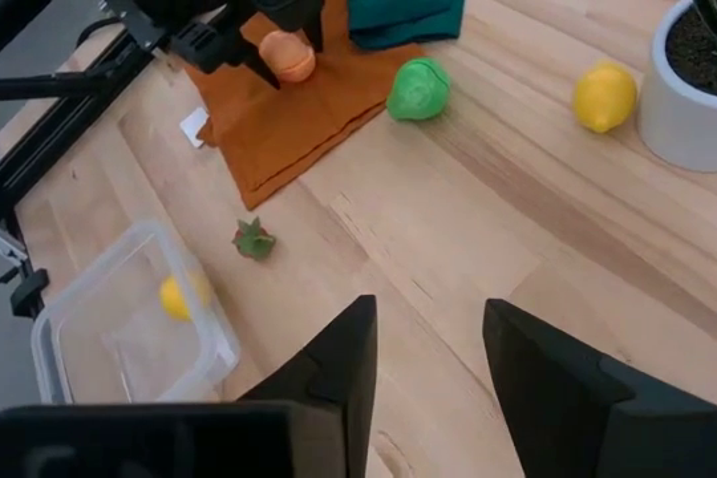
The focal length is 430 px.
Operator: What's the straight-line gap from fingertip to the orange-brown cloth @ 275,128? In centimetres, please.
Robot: The orange-brown cloth @ 275,128 is 39.7 cm away.
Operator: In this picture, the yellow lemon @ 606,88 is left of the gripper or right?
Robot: The answer is right.
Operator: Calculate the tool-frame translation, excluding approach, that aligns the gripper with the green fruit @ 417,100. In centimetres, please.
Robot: The sideways and vertical offset from the gripper's axis to the green fruit @ 417,100 is 1.8 cm to the right and 4.1 cm up.
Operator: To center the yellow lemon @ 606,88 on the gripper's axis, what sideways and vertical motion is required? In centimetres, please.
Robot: The gripper should go 14.7 cm to the right and 5.2 cm up.
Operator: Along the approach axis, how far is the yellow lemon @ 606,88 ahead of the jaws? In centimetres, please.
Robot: It's 22.6 cm.
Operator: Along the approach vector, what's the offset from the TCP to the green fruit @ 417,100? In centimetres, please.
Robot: 29.0 cm ahead.
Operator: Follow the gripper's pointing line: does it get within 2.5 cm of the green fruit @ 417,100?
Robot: no
